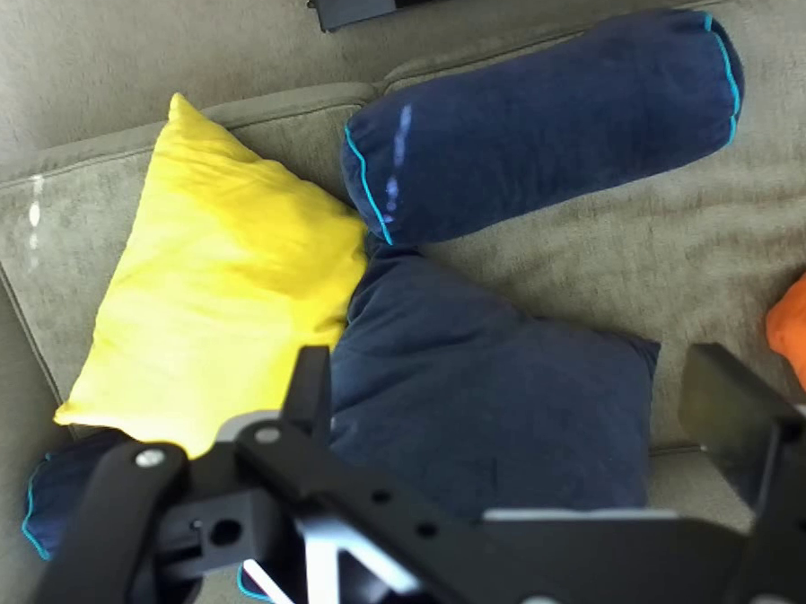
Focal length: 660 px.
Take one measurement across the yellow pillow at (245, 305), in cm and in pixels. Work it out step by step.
Real size ≈ 28.4 cm
Edge pixels: (120, 259), (337, 339)
Size in the image = √((337 − 120)² + (339 − 259)²) = 231 px
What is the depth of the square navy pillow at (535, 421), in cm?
72.1
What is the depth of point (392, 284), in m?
0.74
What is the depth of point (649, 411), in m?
0.77
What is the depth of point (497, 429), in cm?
66.1
